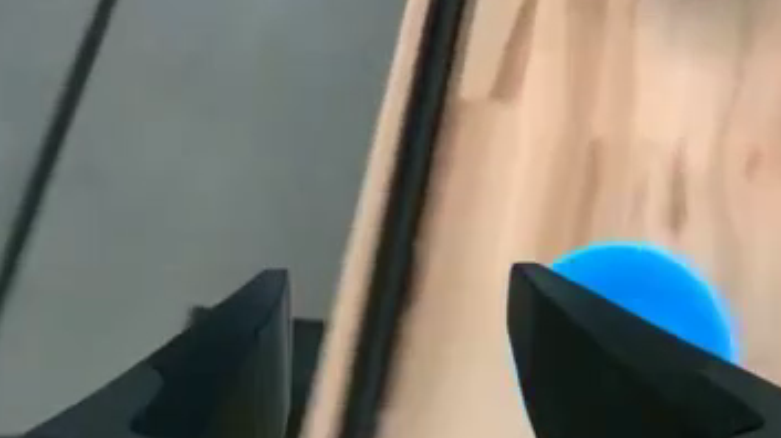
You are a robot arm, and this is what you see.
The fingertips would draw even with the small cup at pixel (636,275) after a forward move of 18.7 cm.
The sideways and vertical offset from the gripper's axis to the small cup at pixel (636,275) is 12.5 cm to the right and 9.6 cm down.
